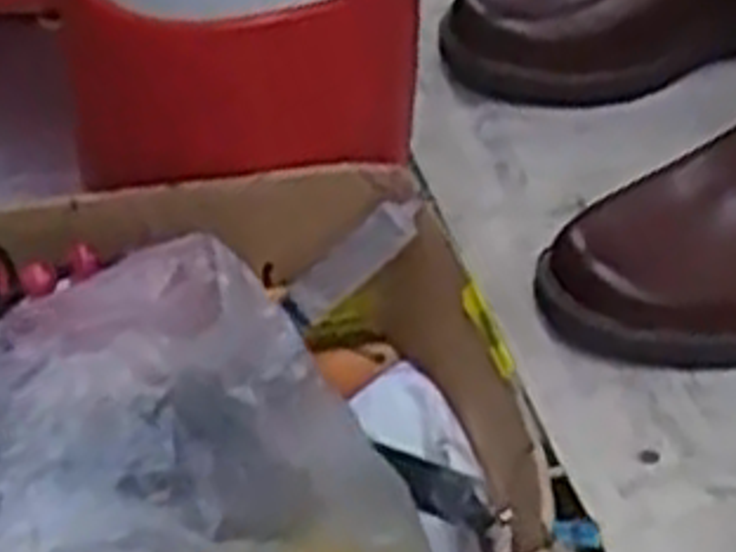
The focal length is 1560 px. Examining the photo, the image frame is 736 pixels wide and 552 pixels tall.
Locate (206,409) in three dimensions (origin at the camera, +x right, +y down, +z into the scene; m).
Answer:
(-0.049, 0.041, 0.476)

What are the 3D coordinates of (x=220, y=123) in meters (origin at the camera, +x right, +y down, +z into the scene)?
(-0.056, -0.058, 0.593)

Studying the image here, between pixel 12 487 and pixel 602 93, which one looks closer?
pixel 12 487

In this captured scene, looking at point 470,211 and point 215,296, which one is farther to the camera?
point 470,211

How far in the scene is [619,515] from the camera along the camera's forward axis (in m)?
0.664

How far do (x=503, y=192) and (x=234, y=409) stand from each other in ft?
1.153

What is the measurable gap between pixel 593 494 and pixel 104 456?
0.266 m

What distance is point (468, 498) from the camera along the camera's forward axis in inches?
20.26

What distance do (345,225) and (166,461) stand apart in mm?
165

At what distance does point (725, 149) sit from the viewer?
72.5 cm

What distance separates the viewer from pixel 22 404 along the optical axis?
46.9 cm

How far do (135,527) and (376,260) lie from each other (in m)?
0.159

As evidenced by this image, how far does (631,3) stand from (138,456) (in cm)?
45.1

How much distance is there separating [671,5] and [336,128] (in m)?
0.272

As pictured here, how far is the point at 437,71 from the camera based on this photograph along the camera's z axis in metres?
0.859

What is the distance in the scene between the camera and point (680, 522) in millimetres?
662

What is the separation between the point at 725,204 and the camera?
72.8 centimetres

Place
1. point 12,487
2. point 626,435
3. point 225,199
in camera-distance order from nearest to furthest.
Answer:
point 12,487
point 225,199
point 626,435

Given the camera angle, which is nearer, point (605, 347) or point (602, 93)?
point (605, 347)

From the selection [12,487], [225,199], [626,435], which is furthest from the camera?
[626,435]

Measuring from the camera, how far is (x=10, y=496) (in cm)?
46.2

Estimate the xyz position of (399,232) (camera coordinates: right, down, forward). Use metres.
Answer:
(0.012, -0.017, 0.590)

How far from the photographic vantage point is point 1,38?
80.7 cm
